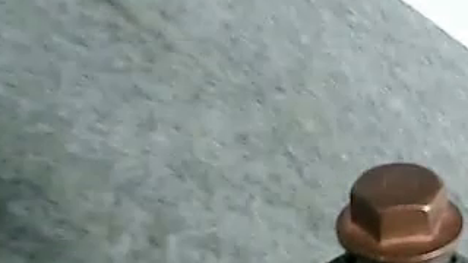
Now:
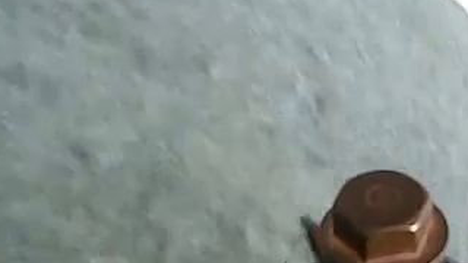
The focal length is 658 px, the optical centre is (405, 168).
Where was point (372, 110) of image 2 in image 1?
out of view
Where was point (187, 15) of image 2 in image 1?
[348, 175]
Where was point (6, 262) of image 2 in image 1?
out of view
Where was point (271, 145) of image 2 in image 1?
out of view
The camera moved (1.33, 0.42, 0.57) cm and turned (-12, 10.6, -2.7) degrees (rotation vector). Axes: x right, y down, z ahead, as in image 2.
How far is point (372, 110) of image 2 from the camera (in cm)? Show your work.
Match in image 1: out of view, so can't triangulate
Estimated depth ≈ 37.2 cm
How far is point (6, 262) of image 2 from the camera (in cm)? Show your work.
Match in image 1: out of view, so can't triangulate
Estimated depth ≈ 19.0 cm
